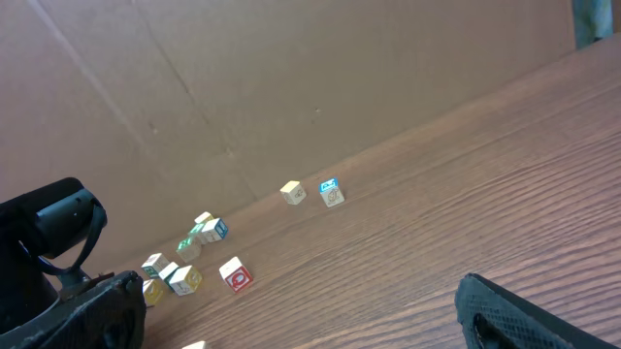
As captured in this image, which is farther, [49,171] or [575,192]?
[49,171]

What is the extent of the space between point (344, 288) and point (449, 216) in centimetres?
14.6

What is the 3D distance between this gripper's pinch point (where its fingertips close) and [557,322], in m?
0.060

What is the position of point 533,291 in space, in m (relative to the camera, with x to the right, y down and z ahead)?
(0.179, 0.094, 0.248)

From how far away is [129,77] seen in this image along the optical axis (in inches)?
21.94

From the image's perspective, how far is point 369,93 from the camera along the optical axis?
1.925 feet

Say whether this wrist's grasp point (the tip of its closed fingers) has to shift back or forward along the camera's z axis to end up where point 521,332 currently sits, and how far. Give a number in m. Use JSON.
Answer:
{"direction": "back", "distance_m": 0.027}

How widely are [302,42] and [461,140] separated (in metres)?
0.311

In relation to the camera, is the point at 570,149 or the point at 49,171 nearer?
the point at 570,149

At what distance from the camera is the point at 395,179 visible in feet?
1.578

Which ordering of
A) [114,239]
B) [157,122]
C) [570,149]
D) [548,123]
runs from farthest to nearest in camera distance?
1. [114,239]
2. [157,122]
3. [548,123]
4. [570,149]

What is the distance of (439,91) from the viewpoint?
1.936ft

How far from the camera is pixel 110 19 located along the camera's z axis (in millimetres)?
519

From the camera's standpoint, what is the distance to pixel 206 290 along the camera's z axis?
18.33 inches

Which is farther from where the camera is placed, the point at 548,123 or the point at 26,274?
the point at 548,123

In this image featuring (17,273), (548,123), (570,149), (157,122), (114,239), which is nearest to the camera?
(17,273)

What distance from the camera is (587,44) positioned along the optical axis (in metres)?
0.565

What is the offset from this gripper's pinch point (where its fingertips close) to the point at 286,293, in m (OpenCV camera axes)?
(-0.025, 0.110, 0.284)

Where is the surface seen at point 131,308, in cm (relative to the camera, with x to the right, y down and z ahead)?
(-4.9, 3.7, 8.6)

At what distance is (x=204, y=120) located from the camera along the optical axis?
596 millimetres

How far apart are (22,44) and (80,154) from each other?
0.205 meters

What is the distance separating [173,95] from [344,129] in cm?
32.6

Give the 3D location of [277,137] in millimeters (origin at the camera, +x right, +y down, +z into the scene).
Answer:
(-58, -70, 615)

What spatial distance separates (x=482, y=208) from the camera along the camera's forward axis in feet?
1.137

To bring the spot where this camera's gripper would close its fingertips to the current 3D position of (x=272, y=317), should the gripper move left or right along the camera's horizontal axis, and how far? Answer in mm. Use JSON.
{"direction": "left", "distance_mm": 40}

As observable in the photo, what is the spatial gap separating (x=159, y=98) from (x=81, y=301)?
57.6 cm

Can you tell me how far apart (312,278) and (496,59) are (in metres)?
0.514
